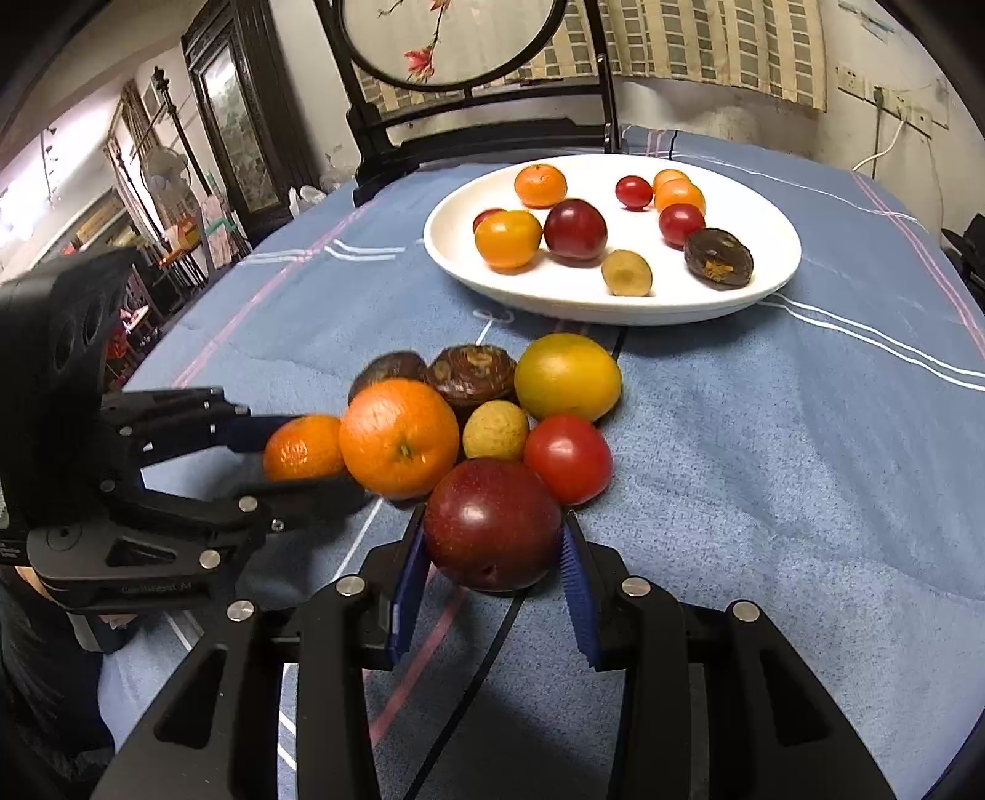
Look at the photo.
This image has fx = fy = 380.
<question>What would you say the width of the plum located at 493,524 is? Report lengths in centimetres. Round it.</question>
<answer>about 4 centimetres</answer>
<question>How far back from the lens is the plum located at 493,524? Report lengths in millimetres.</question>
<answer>about 95 millimetres</answer>
